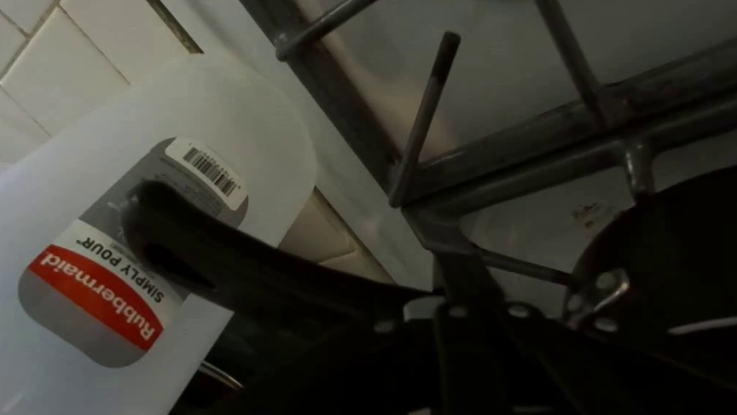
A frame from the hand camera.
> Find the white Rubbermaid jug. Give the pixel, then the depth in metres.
<93, 262>, 0.188 m
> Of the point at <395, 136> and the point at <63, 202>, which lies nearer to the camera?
the point at <63, 202>
